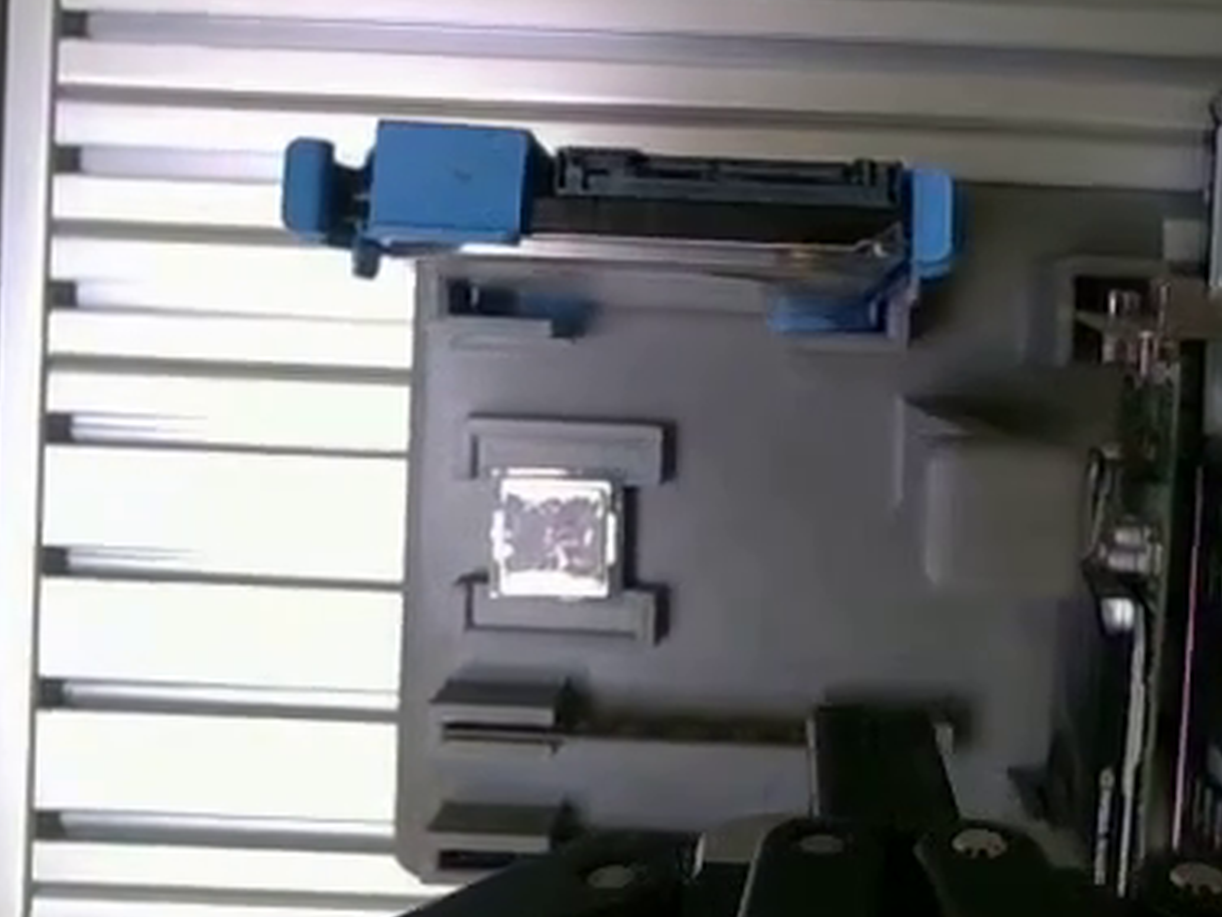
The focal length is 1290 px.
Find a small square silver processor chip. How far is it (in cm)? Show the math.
Pixel: (554, 525)
Opposite edges: (492, 536), (619, 536)
Span in pixels = 619 − 492 = 127 px
Actual span ≈ 3.5 cm
Depth = focal length × actual span ÷ span in pixels = 1290 × 3.5 ÷ 127 = 35.6 cm
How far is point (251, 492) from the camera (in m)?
0.376
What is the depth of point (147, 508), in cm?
37.6
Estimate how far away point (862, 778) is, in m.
0.134
